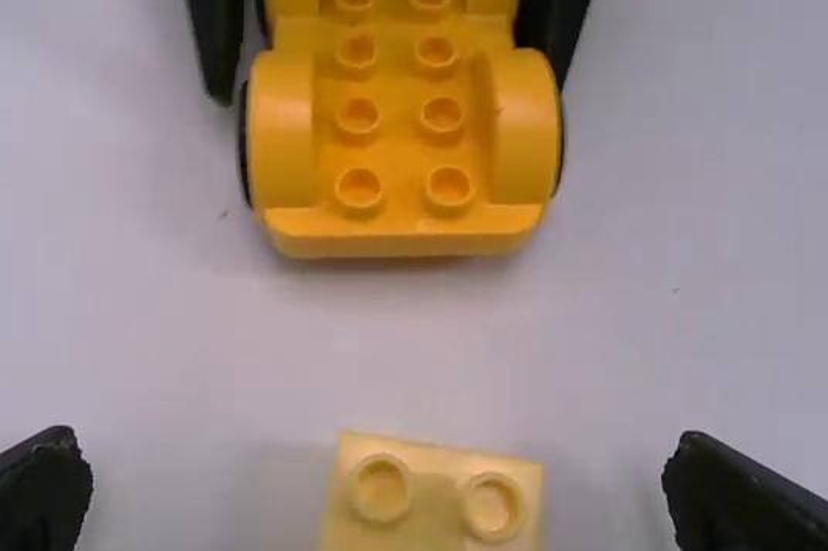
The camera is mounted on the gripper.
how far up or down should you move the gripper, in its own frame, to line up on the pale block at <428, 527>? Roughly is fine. Down 3 mm
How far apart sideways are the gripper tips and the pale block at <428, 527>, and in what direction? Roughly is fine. Right 8 mm
